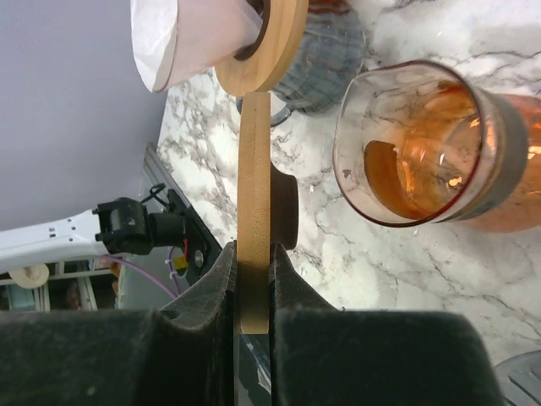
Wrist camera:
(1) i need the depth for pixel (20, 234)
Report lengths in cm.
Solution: 48.5 cm
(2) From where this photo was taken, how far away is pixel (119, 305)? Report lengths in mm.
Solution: 1014 mm
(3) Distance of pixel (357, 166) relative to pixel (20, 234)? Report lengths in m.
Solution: 0.523 m
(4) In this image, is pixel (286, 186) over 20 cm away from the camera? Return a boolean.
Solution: false
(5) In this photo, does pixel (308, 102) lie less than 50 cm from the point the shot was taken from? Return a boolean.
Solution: true
